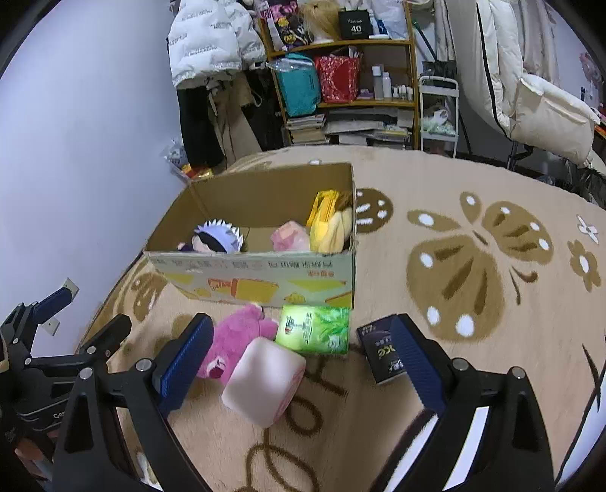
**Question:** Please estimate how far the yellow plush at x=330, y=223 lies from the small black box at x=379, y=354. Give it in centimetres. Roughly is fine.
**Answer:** Roughly 14 centimetres

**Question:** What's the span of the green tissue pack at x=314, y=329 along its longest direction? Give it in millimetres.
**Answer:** Roughly 73 millimetres

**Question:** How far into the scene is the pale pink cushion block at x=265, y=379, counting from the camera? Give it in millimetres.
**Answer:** Roughly 177 millimetres

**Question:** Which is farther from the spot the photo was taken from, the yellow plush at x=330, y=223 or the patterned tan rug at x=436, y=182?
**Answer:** The patterned tan rug

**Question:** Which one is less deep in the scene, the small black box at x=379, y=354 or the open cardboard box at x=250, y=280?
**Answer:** The small black box

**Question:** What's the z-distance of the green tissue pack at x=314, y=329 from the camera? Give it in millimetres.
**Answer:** Roughly 226 millimetres

